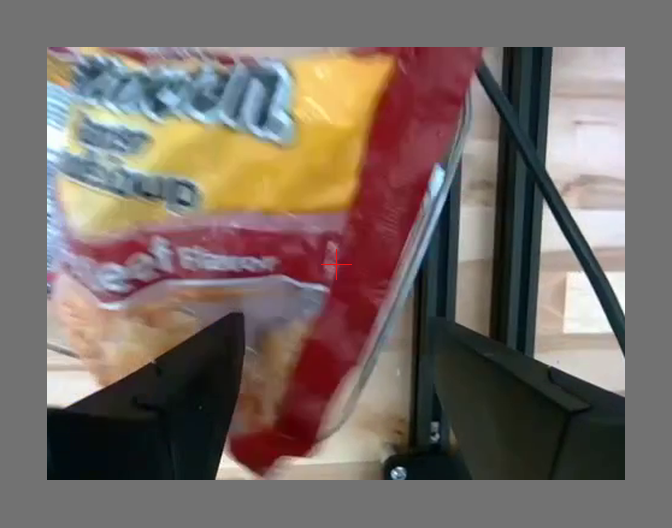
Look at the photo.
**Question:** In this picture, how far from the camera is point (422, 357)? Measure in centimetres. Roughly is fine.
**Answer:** Roughly 26 cm

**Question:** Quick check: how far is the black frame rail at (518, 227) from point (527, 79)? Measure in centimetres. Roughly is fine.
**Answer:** Roughly 9 cm

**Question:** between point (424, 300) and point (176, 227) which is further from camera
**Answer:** Point (424, 300)

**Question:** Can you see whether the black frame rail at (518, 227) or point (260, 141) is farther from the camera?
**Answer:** The black frame rail at (518, 227)

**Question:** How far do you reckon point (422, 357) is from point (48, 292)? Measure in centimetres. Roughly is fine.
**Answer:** Roughly 21 cm

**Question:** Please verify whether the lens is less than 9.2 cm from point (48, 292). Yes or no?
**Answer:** No

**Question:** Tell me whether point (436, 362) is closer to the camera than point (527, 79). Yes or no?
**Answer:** Yes

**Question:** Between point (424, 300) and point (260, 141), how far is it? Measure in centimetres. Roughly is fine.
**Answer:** Roughly 17 cm

